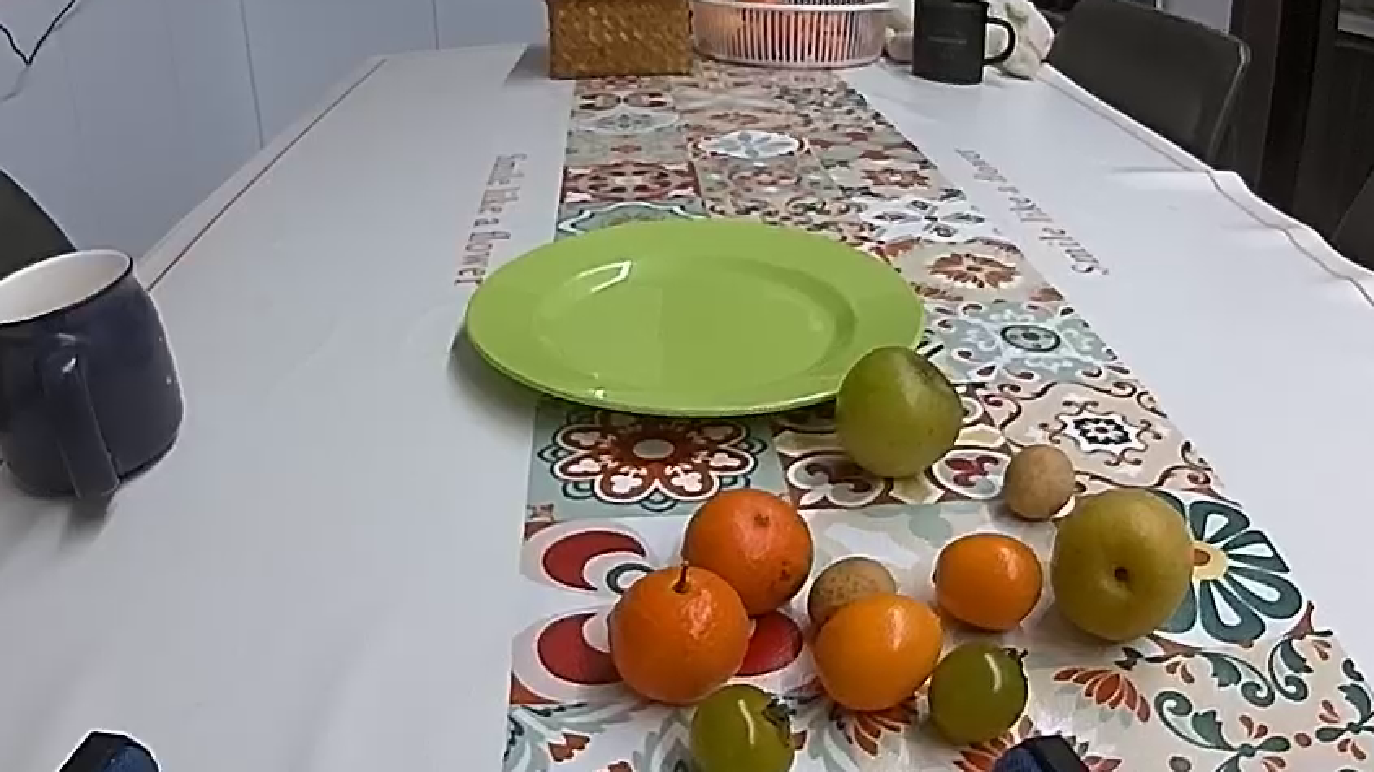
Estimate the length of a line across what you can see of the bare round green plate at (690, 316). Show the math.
Physical size ≈ 21.6 cm
Opposite edges: (465, 318), (924, 318)
Size in pixels = 924 - 465 = 459 px
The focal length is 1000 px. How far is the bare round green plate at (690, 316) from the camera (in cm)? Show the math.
Depth = focal length · physical size / size in pixels = 1000 · 21.6 / 459 = 47.1 cm
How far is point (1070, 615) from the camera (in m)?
0.28
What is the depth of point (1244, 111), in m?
1.69
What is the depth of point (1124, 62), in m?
0.93
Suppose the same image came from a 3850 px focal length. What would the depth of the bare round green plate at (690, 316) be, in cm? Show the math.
Depth = focal length · physical size / size in pixels = 3850 · 21.6 / 459 = 181.2 cm
